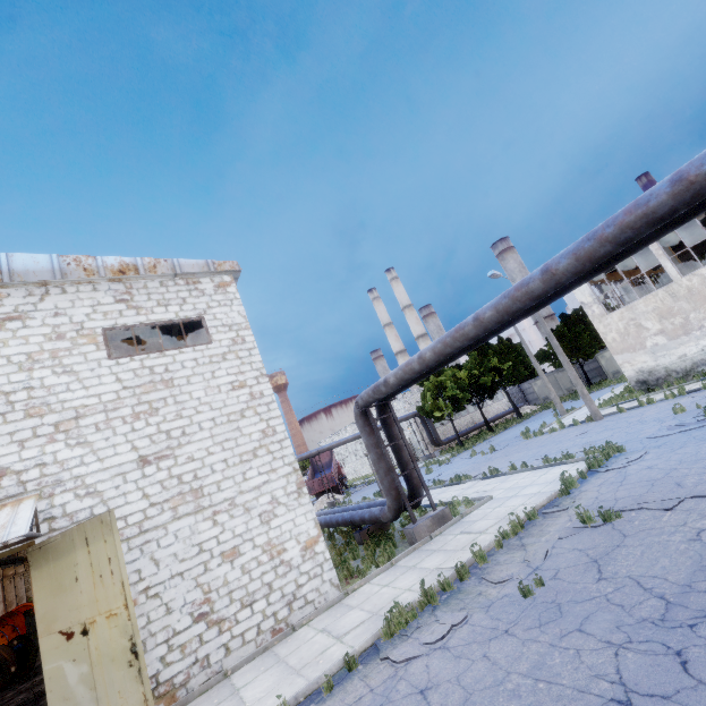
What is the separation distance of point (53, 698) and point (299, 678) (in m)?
4.95

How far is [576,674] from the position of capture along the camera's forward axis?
4417 mm

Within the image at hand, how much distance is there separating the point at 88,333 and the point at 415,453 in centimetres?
3797

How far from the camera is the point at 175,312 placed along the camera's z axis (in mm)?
11718

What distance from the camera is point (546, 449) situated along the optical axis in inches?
738

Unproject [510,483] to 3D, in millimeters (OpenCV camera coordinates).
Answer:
(6472, 5374, 14923)

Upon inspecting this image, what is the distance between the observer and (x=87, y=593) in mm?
7157

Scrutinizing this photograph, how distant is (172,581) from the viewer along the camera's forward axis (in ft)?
29.0

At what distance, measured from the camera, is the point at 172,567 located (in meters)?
8.96

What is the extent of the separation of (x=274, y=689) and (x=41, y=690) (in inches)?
436

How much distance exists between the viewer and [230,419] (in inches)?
436

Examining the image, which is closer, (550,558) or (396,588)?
(550,558)

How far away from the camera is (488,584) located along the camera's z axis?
7469 millimetres

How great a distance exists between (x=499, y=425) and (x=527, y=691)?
133 ft

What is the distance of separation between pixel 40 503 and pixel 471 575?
32.9ft

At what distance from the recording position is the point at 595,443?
1550 centimetres

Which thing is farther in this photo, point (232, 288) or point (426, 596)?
point (232, 288)

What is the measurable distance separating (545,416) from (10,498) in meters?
37.0

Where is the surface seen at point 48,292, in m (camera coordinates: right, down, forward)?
(-8.66, -1.69, 10.27)

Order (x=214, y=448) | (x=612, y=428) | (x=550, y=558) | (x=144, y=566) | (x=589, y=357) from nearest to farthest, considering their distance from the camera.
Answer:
(x=550, y=558) → (x=144, y=566) → (x=214, y=448) → (x=612, y=428) → (x=589, y=357)

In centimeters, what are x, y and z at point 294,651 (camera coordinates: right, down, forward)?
(-132, 669, 811)

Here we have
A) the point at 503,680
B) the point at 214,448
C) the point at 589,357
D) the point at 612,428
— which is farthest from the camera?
the point at 589,357
